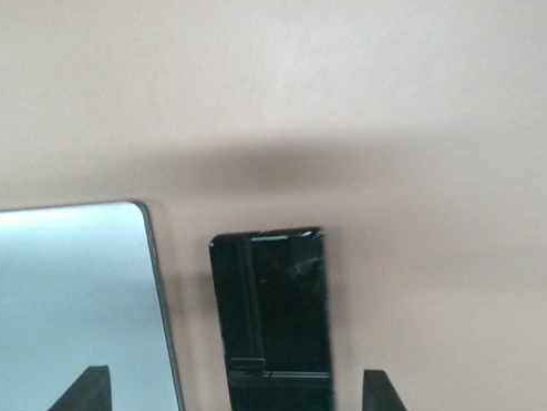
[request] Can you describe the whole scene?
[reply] A dark, glossy phone lies on a plain beige surface, next to a flat silvery object with rounded corners that is partly out of view. Two dark gripper fingertips show at the bottom edge, and soft shadows fall across the surface.
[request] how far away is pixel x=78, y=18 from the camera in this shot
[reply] 24.9 centimeters.
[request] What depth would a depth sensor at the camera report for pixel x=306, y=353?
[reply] 27.4 centimeters.
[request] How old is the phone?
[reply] The photo can't show how old the phone is.
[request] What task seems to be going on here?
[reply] Possibly reaching down to pick something up.
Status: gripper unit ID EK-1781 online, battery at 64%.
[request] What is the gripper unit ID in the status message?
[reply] The gripper unit ID is EK-1781.
